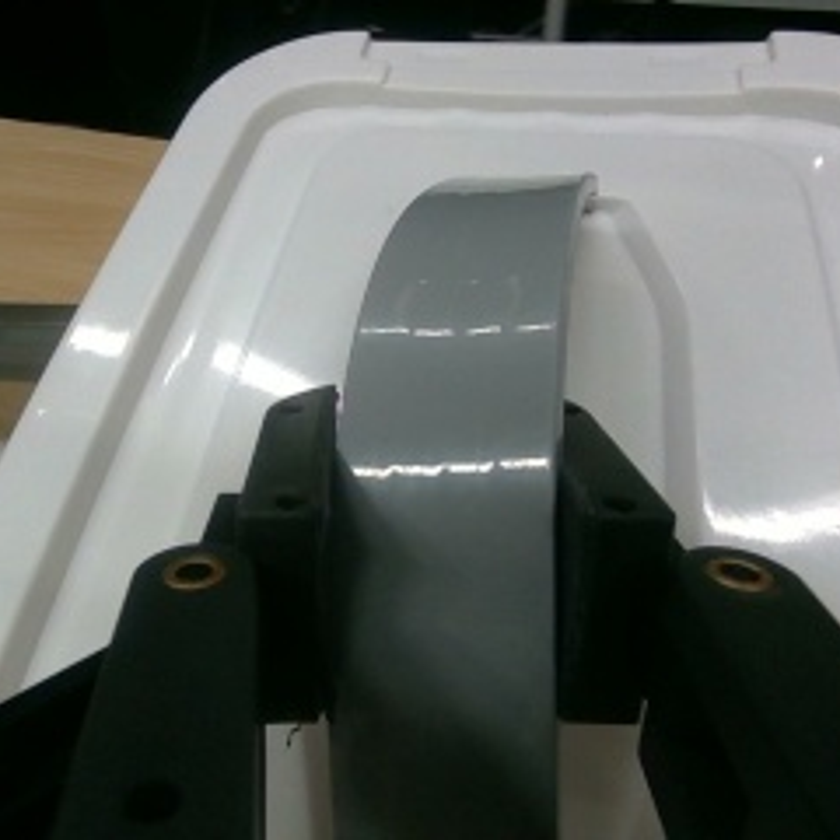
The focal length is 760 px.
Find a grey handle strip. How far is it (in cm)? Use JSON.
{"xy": [453, 435], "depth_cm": 9.2}
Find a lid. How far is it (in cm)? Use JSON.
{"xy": [834, 351], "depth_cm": 16.1}
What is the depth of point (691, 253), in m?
0.180
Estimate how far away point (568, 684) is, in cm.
8.1
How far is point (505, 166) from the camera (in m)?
0.202
